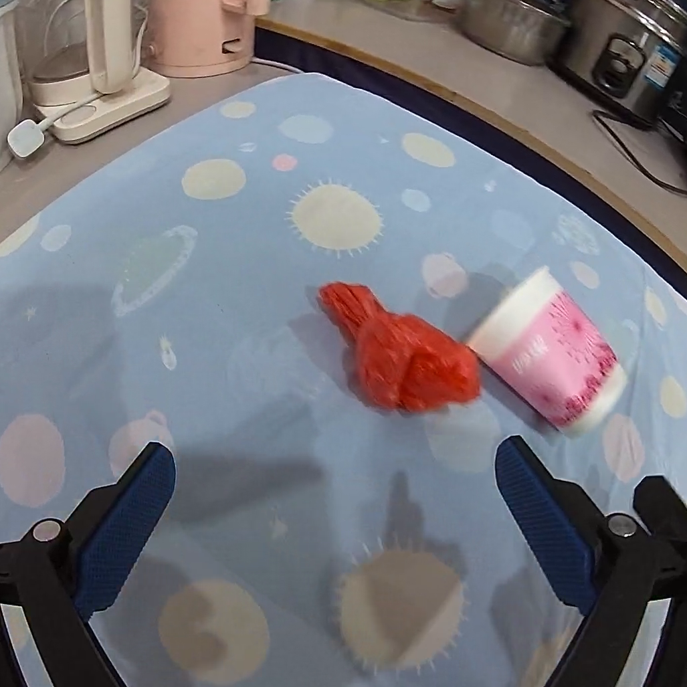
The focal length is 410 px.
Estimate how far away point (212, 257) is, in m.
0.239
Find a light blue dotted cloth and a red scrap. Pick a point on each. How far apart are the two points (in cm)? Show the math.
Light blue dotted cloth: pixel (339, 587), depth ≈ 15.5 cm
Red scrap: pixel (410, 367), depth ≈ 18.4 cm
Gap across the image ≈ 10.2 cm
Depth gap = 18.4 - 15.5 = 2.9 cm
Total distance = √(gap across the image² + depth gap²) = √(10.2² + 2.9²) = 10.6 cm
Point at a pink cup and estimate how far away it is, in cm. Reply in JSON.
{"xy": [540, 343], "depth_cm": 18.8}
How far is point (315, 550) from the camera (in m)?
0.163
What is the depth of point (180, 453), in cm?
17.6
